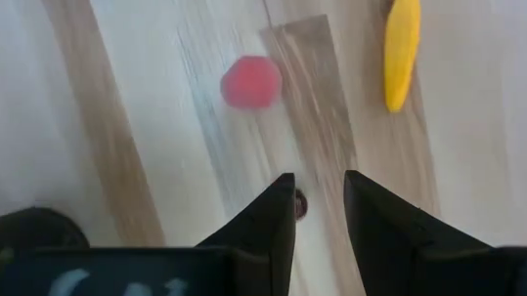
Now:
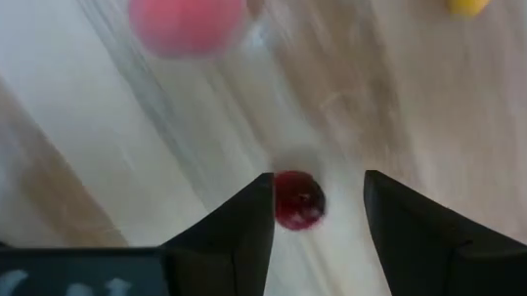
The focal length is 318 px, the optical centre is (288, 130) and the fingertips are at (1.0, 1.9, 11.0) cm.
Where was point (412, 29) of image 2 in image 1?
[365, 115]
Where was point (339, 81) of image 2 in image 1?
[323, 136]
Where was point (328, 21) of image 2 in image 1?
[320, 101]
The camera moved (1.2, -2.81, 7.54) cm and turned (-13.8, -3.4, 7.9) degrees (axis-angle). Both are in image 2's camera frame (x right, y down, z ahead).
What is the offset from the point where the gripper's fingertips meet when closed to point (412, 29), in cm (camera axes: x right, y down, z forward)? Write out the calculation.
Match in image 1: (365, 115)
Lens distortion: small
Corrected for the turn = (365, 115) rotated by (13.8, 3.4, -7.9) degrees = (381, 22)
Shift in x = 381 - 412 = -31 px
Pixels from centre = 381 - 288 = 93 px
Depth = (focal length · move right - pixels from centre · move ahead) / shift = (318 · 1.2 - 93 · 7.54) / (-31) = (381.6 - 701.22) / (-31) = -319.62 / (-31) = 10.3 cm
Right of the camera = (x - centre x) · depth / focal length = (412 - 288) · 10.3 / 318 = 4.0 cm
Down from the camera = (y - centre y) · depth / focal length = (29 - 130) · 10.3 / 318 = -3.3 cm
Offset = (right, down, depth) - fingertips = (4.0, -3.3, 10.3) - (1.0, 1.9, 11.0) = (3.0, -5.2, -0.7) cm
Would closing now pinch that exact spot? no
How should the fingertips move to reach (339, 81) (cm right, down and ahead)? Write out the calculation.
Match in image 1: (323, 136)
Lens distortion: small
Corrected for the turn = (323, 136) rotated by (13.8, 3.4, -7.9) degrees = (339, 52)
Shift in y = 52 - 81 = -29 px
Pixels from centre = 52 - 130 = -78 px
Depth = (focal length · move down - pixels from centre · move ahead) / shift = (318 · (-2.81) - (-78) · 7.54) / (-29) = (-893.58 - (-588.12)) / (-29) = -305.46 / (-29) = 10.5 cm
Right of the camera = (x - centre x) · depth / focal length = (339 - 288) · 10.5 / 318 = 1.7 cm
Down from the camera = (y - centre y) · depth / focal length = (81 - 130) · 10.5 / 318 = -1.6 cm
Offset = (right, down, depth) - fingertips = (1.7, -1.6, 10.5) - (1.0, 1.9, 11.0) = (0.7, -3.5, -0.5) cm
Would closing now pinch that exact spot? no
